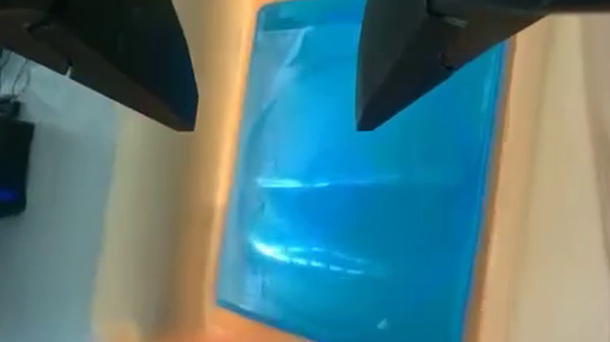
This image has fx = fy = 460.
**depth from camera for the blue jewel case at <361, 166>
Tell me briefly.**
In this image, the depth of the blue jewel case at <361, 166> is roughly 220 millimeters.

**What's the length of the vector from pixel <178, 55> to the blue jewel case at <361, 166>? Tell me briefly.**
The blue jewel case at <361, 166> lies at a distance from pixel <178, 55> of about 135 millimeters.

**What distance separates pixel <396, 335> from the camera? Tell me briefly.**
Seen from the camera, pixel <396, 335> lies at a depth of 201 millimeters.

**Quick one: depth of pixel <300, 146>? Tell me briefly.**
Pixel <300, 146> sits 243 millimeters from the camera.

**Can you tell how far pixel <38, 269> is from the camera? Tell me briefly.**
Pixel <38, 269> lies at roughly 2066 millimeters from the camera.

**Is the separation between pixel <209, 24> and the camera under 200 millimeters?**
No

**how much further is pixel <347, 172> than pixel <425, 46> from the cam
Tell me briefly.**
The camera's distance to pixel <347, 172> is greater than its distance to pixel <425, 46> by 158 millimeters.

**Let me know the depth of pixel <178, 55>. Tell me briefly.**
In camera coordinates, pixel <178, 55> has a depth of 98 millimeters.

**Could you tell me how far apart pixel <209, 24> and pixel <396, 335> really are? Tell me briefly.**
The estimated distance from pixel <396, 335> to pixel <209, 24> is 218 millimeters.

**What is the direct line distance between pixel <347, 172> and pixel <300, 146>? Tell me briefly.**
The segment joining pixel <347, 172> and pixel <300, 146> has a length of 32 millimeters.

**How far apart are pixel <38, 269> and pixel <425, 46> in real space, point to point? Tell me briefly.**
The real-world distance between pixel <38, 269> and pixel <425, 46> is approximately 2391 millimeters.

